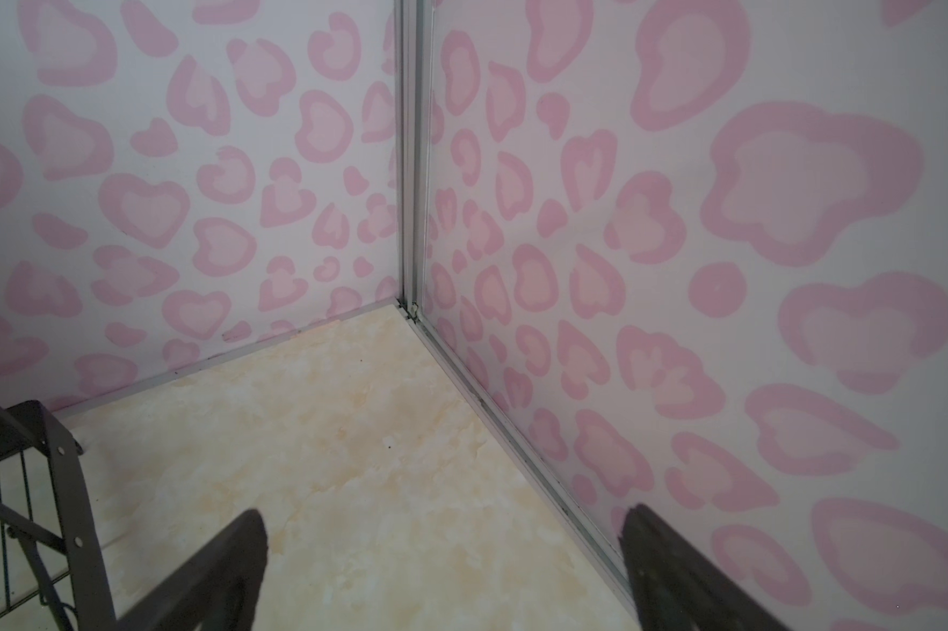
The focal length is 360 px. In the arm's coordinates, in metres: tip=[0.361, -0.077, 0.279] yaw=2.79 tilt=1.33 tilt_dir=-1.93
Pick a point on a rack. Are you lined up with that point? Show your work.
Rack: pixel (70, 474)
Going straight down, the gripper lands: below the image
Error right in the image ≈ -0.315 m
Error up in the image ≈ 0.124 m
Image right, in the arm's axes = (cos(yaw), sin(yaw)) = (cos(2.79), sin(2.79)) = (-0.939, 0.344)
Image up, in the arm's axes = (-sin(yaw), cos(yaw)) = (-0.344, -0.939)
Move = error right × image right + error up × image up = -0.315 × (-0.939, 0.344) + 0.124 × (-0.344, -0.939) = (0.253, -0.225) m
Goal = tip + move = (0.361, -0.077) + (0.253, -0.225) = (0.614, -0.302) m
Distance to move = √(0.253² + (-0.225)²) = 0.339 m
Lined up (within 0.02 m)? 0.339 ≥ 0.02, so no
